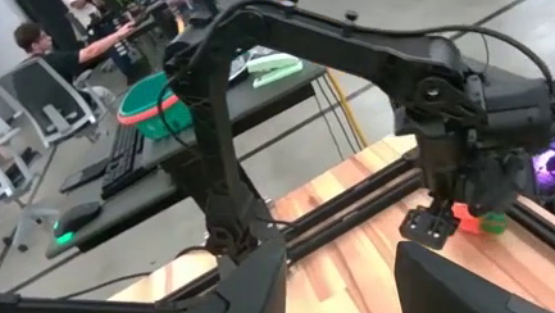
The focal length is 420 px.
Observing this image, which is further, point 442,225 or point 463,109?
point 442,225

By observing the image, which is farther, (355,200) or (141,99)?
(141,99)

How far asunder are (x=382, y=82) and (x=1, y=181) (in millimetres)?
3609

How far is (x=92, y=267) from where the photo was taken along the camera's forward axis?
2680mm

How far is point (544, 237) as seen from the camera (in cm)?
51.8

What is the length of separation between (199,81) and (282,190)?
79.01 inches

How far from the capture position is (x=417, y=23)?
11.943 feet

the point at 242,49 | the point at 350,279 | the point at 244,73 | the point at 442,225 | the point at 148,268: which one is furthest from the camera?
the point at 148,268

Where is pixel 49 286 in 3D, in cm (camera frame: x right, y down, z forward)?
(-150.6, 86.2, 273.7)

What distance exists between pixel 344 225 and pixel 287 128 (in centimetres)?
236.9

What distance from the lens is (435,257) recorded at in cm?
9.1

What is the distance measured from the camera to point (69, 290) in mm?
2584

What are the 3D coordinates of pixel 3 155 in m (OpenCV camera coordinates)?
(-2.223, 0.000, 3.450)

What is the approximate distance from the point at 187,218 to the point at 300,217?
2.004 m

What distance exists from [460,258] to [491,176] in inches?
6.41

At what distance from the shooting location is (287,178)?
8.303ft

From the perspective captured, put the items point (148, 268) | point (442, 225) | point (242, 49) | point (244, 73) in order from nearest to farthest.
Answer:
point (242, 49) → point (442, 225) → point (244, 73) → point (148, 268)

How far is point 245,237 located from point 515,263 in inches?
15.20

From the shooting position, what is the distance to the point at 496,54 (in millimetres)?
2655

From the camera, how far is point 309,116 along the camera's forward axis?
3.042 meters

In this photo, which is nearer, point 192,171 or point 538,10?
point 192,171

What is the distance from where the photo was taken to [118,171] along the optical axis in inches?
42.89

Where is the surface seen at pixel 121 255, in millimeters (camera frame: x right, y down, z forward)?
(-993, 635, 2641)
